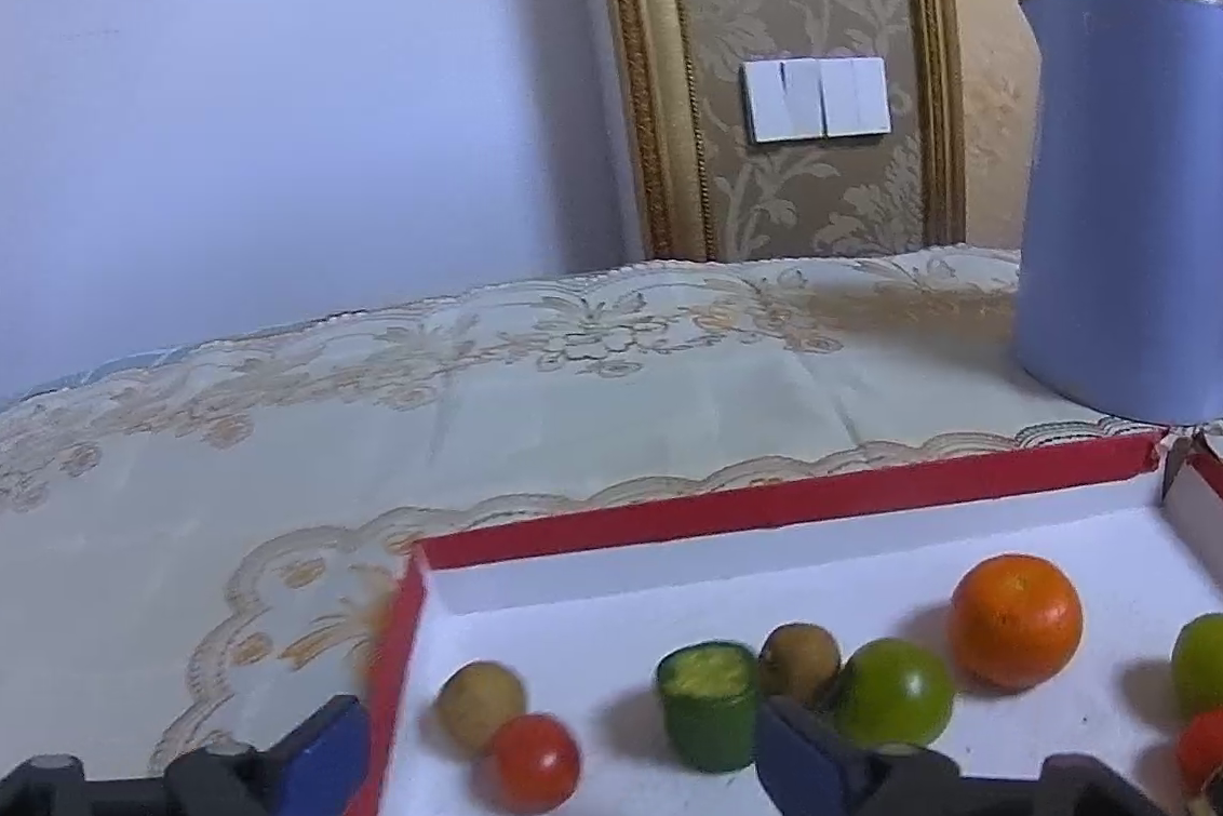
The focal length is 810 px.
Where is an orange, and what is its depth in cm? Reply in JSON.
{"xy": [1015, 628], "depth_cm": 21.0}
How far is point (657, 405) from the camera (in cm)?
41.1
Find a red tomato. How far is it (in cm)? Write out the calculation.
Location: (534, 754)
Opposite edges: (495, 775), (578, 749)
Apparent size = √((578 − 495)² + (775 − 749)²) = 87 px
Real size ≈ 2.4 cm
Depth = focal length × real size / apparent size = 810 × 2.4 / 87 = 22.3 cm
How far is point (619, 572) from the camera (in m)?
0.289
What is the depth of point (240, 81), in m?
0.726
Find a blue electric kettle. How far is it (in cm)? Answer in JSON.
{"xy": [1146, 291], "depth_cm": 30.6}
